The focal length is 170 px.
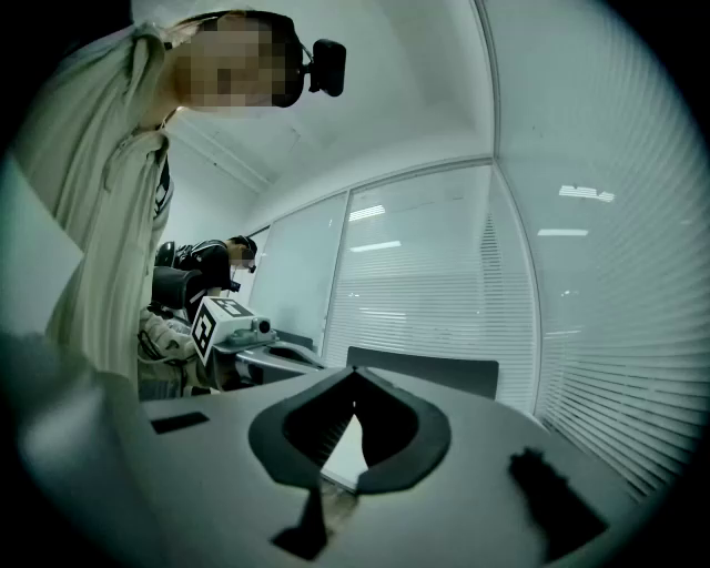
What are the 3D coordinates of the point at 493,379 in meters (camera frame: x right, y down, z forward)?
(0.619, 0.445, 0.568)

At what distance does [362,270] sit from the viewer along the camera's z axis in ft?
3.597

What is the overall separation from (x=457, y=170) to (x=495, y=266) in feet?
2.684

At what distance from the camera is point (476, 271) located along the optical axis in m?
0.782

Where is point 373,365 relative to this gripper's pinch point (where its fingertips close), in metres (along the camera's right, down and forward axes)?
(0.097, 0.390, 0.723)

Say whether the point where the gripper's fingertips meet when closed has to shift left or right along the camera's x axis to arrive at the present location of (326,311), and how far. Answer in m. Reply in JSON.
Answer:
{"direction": "left", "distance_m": 0.189}

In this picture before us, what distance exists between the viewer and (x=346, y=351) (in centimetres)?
95.9

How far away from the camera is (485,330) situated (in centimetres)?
68.0

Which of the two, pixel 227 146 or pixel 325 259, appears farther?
pixel 227 146

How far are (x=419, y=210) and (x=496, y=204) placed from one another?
1.667 feet

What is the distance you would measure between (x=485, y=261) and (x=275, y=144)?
3.074 metres

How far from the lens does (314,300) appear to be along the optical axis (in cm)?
119.8

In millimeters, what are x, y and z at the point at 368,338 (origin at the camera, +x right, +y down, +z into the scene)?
(72, 327, 926)

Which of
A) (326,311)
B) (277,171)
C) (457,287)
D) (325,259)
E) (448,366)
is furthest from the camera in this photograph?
(277,171)

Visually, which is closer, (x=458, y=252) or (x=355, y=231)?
(x=458, y=252)

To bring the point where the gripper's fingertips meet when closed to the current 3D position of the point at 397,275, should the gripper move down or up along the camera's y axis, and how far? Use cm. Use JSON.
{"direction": "up", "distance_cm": 8.9}

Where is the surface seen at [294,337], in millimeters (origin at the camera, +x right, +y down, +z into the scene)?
(-443, 403, 1131)

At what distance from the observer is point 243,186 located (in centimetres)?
246.4

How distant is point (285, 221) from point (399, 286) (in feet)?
5.109

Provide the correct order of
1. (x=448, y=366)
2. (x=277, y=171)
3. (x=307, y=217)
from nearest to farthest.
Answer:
(x=448, y=366) → (x=307, y=217) → (x=277, y=171)

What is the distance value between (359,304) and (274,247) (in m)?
1.260

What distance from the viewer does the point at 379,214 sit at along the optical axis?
1.190m

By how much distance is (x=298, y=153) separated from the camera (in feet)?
7.315

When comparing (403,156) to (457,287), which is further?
(403,156)

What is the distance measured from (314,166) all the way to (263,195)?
46.34 inches

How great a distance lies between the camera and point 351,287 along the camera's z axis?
109.0 cm

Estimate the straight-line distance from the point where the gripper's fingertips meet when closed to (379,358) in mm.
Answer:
813
